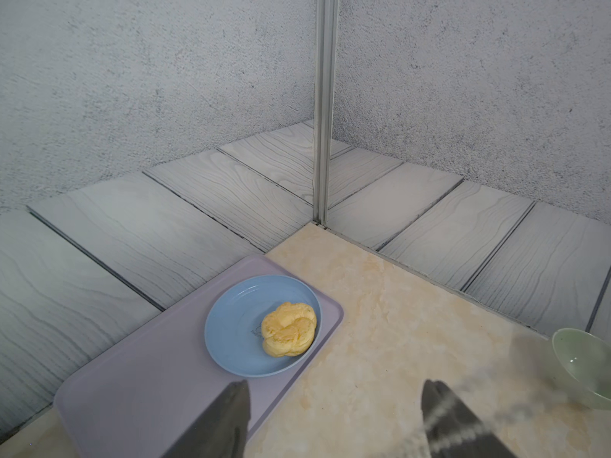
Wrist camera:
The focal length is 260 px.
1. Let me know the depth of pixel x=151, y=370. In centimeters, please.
Approximately 40.0 cm
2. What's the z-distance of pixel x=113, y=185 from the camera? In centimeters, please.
Approximately 60.5 cm
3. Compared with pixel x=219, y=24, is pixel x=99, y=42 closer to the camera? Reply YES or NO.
YES
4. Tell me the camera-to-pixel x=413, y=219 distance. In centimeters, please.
Approximately 65.9 cm
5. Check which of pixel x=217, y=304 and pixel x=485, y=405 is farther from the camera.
Pixel x=217, y=304
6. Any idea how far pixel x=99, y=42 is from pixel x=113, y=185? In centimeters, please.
Approximately 24.8 cm
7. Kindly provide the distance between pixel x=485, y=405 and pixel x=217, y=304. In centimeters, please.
Approximately 46.2 cm
